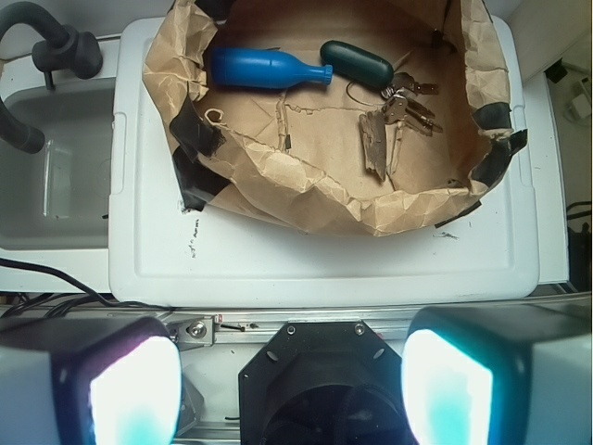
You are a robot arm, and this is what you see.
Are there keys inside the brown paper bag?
Yes

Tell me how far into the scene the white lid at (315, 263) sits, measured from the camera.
28.5 centimeters.

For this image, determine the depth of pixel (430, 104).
28.9 centimeters.

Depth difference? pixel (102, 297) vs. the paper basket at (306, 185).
13.7 centimeters.

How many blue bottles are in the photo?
One

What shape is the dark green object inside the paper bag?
A rounded capsule

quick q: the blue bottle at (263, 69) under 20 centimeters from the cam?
No.

